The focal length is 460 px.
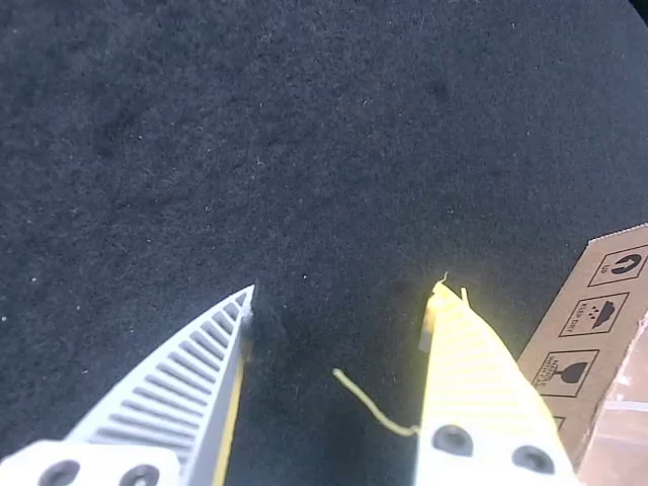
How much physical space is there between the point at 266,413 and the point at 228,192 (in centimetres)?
7.9

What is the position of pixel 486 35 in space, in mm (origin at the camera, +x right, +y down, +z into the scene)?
(91, -104, 240)

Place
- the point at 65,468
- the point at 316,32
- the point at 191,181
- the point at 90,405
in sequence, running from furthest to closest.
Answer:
the point at 316,32
the point at 191,181
the point at 90,405
the point at 65,468

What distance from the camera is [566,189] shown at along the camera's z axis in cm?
23.2

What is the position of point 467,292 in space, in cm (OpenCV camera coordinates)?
(6.6, 2.4, 19.6)

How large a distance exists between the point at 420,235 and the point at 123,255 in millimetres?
117

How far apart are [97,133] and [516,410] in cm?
15.1

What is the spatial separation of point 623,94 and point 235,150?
23.5 centimetres

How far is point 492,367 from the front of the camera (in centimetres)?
9.7

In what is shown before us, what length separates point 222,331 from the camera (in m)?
0.111

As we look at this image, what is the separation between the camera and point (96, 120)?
0.529 ft

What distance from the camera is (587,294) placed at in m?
0.194

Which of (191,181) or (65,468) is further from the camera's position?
(191,181)

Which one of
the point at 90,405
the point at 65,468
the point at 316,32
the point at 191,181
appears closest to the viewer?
the point at 65,468

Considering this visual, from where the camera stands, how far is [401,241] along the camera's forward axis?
191 mm

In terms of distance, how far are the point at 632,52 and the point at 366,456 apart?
28.9 centimetres

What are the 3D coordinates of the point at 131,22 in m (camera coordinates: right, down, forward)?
(-0.069, -0.081, 0.175)

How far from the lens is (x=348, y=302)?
176 millimetres

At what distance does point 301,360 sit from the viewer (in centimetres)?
16.4

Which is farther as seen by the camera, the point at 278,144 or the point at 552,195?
the point at 552,195

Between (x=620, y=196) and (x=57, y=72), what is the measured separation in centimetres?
26.9

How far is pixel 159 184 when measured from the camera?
163 mm

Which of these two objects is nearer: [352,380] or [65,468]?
[65,468]
